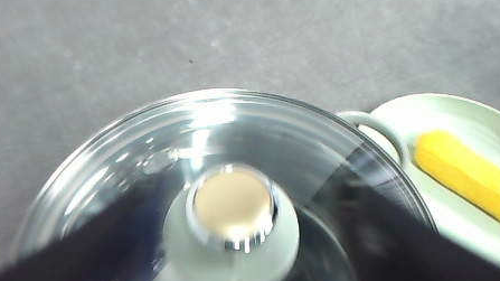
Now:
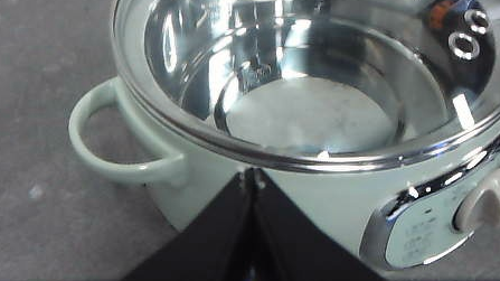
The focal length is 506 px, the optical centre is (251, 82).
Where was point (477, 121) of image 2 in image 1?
out of view
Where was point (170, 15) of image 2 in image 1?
hidden
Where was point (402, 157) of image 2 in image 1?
out of view
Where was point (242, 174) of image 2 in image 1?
on the gripper
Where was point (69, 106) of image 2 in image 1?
out of view
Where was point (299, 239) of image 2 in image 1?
on the gripper
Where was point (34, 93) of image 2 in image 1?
out of view
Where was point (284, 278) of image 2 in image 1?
on the gripper
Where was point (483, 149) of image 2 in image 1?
out of view
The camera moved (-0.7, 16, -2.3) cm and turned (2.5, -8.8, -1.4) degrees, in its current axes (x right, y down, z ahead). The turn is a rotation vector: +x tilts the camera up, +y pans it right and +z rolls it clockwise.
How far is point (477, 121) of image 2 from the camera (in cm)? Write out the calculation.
In image 1: out of view, so can't triangulate
Depth by eye ~ 23.6 cm
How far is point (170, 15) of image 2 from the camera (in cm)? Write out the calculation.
In image 1: hidden, so can't triangulate
Depth by eye ~ 34.8 cm
